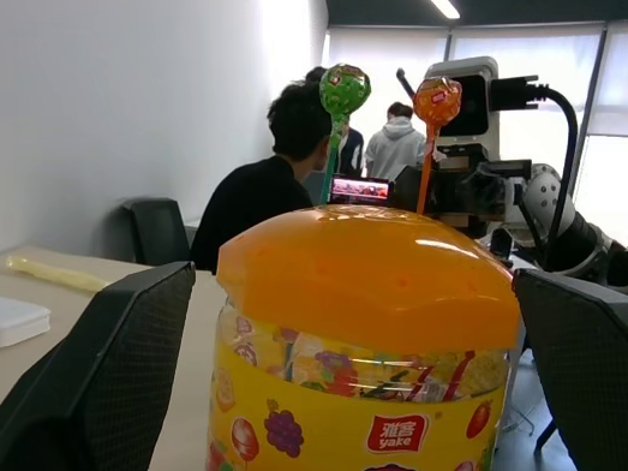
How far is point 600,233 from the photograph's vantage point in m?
0.398

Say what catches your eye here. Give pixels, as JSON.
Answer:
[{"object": "jar", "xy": [357, 425]}]

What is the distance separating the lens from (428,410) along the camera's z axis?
0.374ft

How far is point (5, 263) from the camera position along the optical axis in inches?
31.05

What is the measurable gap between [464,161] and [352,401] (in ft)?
0.683

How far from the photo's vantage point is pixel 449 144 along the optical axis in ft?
0.970

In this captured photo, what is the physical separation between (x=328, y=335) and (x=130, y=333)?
5.6 cm

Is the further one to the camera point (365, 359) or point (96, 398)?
point (365, 359)

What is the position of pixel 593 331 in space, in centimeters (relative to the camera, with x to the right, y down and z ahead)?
(4.4, 1.5, 7.2)

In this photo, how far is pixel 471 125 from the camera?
0.294m

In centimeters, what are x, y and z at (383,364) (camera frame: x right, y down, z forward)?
(1.7, 3.1, 11.3)

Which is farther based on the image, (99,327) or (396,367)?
(396,367)

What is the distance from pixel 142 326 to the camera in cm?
7.3

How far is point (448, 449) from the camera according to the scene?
4.65 inches

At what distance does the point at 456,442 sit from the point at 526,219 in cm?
29.1

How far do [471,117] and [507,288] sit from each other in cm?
19.7

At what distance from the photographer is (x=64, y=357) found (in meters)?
0.062

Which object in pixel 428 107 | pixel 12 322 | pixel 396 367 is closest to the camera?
pixel 396 367
